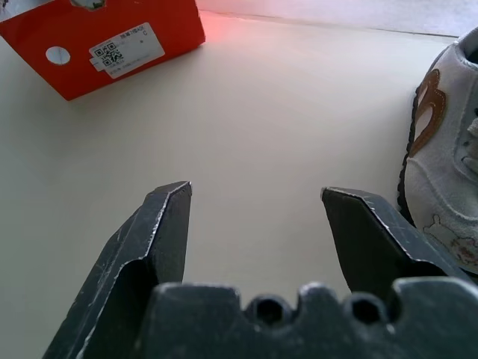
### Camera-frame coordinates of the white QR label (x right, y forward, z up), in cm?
(-10.1, 26.3, 11.2)

